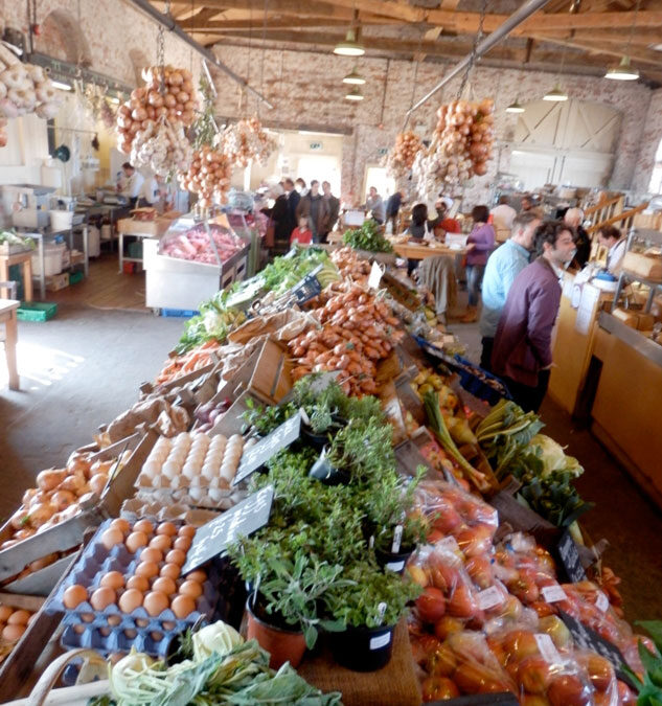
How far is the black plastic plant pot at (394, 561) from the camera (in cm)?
152.4
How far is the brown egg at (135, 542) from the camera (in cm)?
171.5
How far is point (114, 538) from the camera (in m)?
1.716
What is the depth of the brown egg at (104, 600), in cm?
148.7
